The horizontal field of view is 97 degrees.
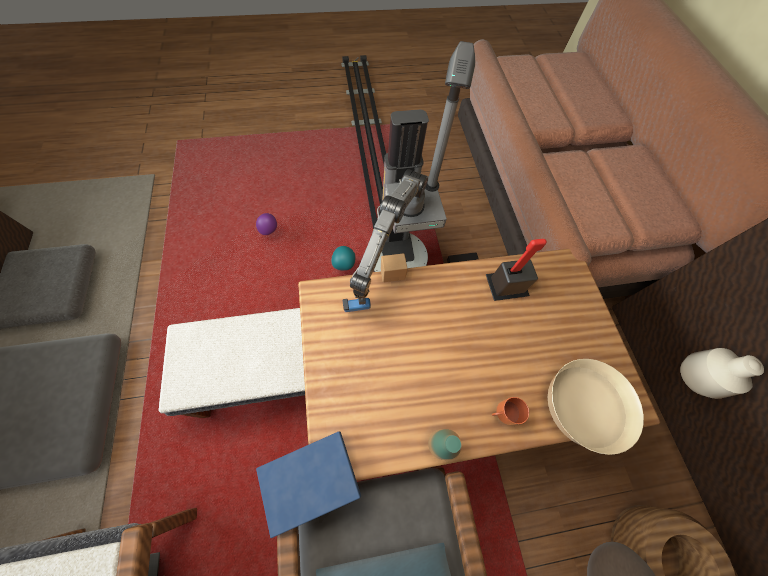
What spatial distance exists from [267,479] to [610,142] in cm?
303.4

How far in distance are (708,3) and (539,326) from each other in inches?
107.31

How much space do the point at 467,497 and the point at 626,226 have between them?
1771mm

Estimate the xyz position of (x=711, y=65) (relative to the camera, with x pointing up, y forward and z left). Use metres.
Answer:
(1.318, 2.005, -1.940)

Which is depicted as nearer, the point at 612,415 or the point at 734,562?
the point at 612,415

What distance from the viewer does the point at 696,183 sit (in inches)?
80.13

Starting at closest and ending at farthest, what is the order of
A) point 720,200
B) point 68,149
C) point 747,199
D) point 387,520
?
point 387,520 < point 747,199 < point 720,200 < point 68,149

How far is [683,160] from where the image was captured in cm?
209.3

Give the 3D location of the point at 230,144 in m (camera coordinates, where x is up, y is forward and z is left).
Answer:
(1.345, 3.174, 1.439)

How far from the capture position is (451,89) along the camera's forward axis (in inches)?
55.28

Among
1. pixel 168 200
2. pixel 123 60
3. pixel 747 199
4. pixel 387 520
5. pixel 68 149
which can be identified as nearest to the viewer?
pixel 387 520

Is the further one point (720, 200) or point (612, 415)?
point (720, 200)

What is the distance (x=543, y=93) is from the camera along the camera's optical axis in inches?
98.61

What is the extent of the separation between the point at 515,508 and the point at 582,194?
6.466 ft

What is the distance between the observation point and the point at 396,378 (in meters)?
1.583

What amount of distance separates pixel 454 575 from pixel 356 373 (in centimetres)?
91.9

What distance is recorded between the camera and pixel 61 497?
6.438 feet

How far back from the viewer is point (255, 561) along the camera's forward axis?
1877mm

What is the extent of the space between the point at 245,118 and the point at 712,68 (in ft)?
11.796

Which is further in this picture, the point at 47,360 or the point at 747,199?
the point at 47,360

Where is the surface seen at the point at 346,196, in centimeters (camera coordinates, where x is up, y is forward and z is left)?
(80.4, 297.6, 33.0)

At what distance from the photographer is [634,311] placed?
2.439 metres

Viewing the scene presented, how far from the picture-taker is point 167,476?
2029mm
